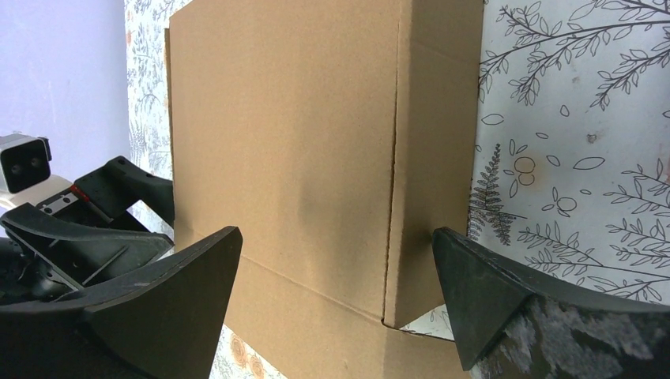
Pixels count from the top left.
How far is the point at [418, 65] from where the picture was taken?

13.2 centimeters or so.

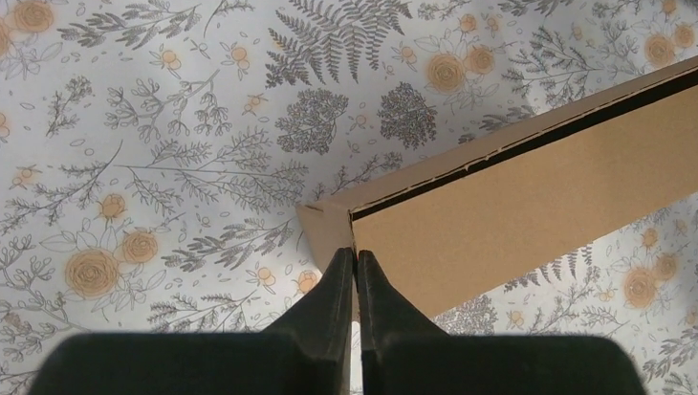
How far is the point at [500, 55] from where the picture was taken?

41.3 centimeters or so.

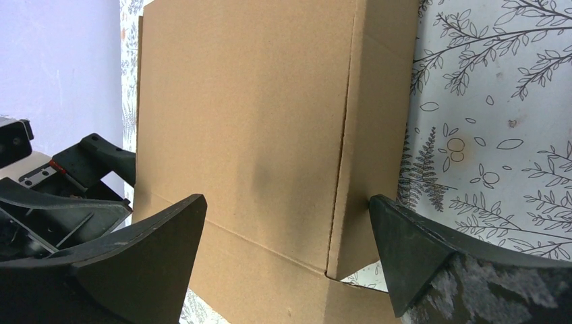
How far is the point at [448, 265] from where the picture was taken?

7.7 centimeters or so.

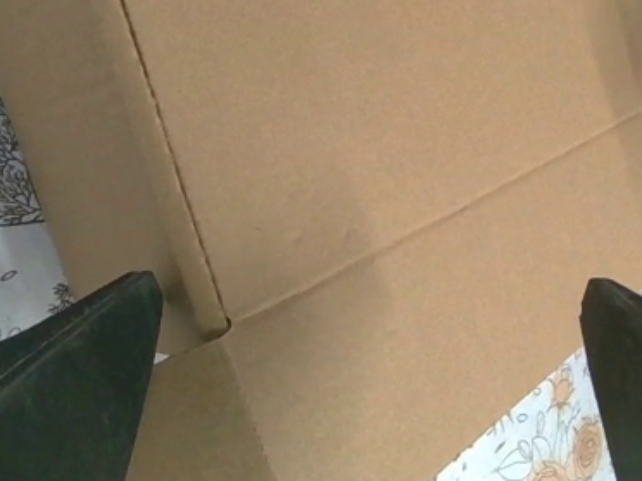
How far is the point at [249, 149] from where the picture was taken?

15.7 centimeters or so.

